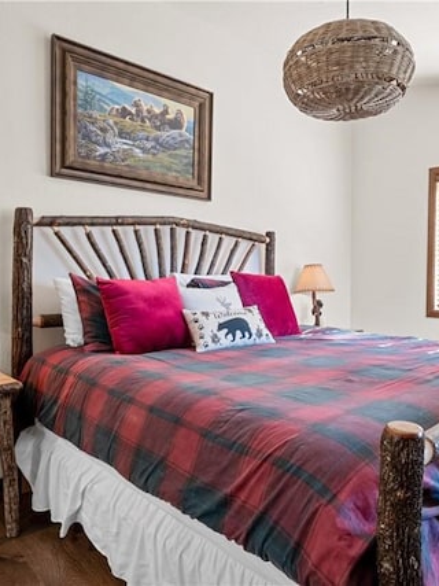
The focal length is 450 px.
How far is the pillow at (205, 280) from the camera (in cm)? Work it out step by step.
Opposite edges: (176, 279), (232, 281)
True size: about 34.5 cm
Size in pixels = sqrt((232 - 176)^2 + (281 - 279)^2) = 56 px
Depth = focal length * true size / size in pixels = 450 * 34.5 / 56 = 277.2 cm
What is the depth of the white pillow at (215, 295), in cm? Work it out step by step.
Opposite edges: (181, 299), (239, 296)
True size: about 32.3 cm
Size in pixels = sqrt((239 - 181)^2 + (299 - 296)^2) = 58 px
Depth = focal length * true size / size in pixels = 450 * 32.3 / 58 = 250.6 cm
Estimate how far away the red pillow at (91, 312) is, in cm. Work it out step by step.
Opposite edges: (84, 276), (99, 352)
True size: about 37.7 cm
Size in pixels = sqrt((99 - 84)^2 + (352 - 276)^2) = 77 px
Depth = focal length * true size / size in pixels = 450 * 37.7 / 77 = 220.3 cm
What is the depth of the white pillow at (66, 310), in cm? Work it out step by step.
Opposite edges: (62, 278), (76, 347)
True size: about 35.8 cm
Size in pixels = sqrt((76 - 62)^2 + (347 - 278)^2) = 70 px
Depth = focal length * true size / size in pixels = 450 * 35.8 / 70 = 230.1 cm
